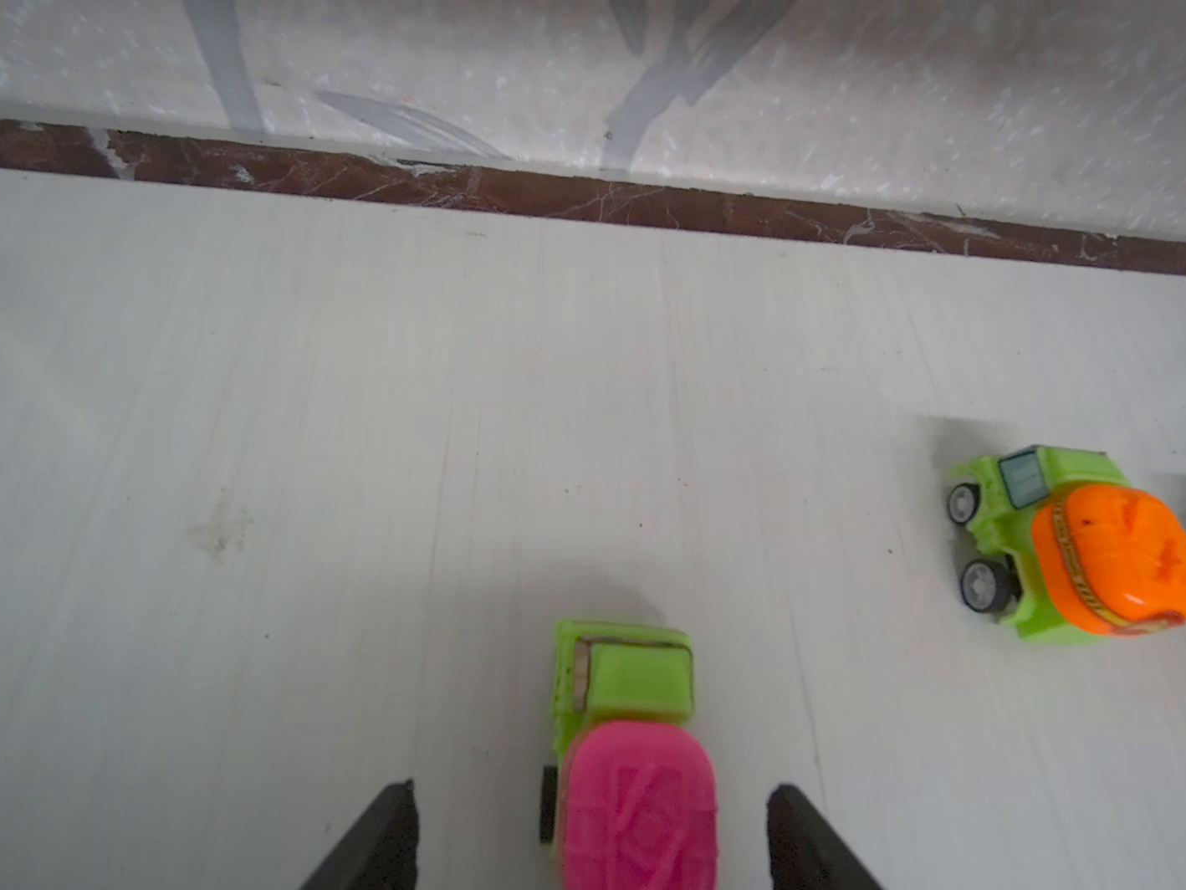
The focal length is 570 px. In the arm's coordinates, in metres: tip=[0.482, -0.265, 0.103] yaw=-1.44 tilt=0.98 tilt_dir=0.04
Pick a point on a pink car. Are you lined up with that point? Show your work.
Pink car: pixel (638, 835)
Spot straight below the gripper: (594, 825)
Error right in the image ≈ 0.007 m
Error up in the image ≈ -0.002 m
Image right, in the arm's axes = (cos(yaw), sin(yaw)) = (cos(-1.44), sin(-1.44)) = (0.130, -0.991)
Image up, in the arm's axes = (-sin(yaw), cos(yaw)) = (0.991, 0.130)
Move = error right × image right + error up × image up = 0.007 × (0.130, -0.991) + (-0.002) × (0.991, 0.130) = (-0.001, -0.007) m
Target = tip + move = (0.482, -0.265) + (-0.001, -0.007) = (0.481, -0.272) m
Distance to move = √((-0.001)² + (-0.007)²) = 0.007 m
Lined up (within 0.02 m)? 0.007 < 0.02, so yes
